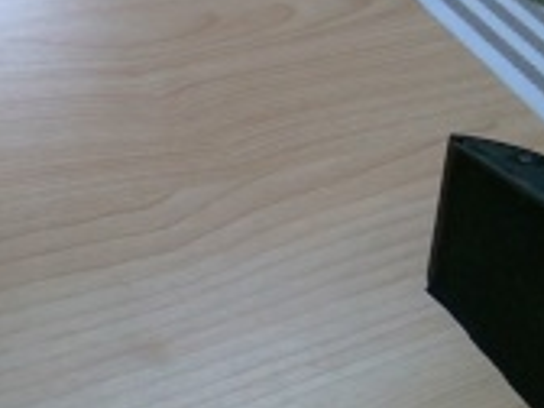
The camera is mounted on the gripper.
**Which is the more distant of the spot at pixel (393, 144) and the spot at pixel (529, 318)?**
the spot at pixel (393, 144)

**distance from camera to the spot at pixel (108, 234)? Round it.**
23 centimetres

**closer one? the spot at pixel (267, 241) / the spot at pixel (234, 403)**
the spot at pixel (234, 403)

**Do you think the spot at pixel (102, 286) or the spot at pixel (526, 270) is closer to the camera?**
the spot at pixel (526, 270)

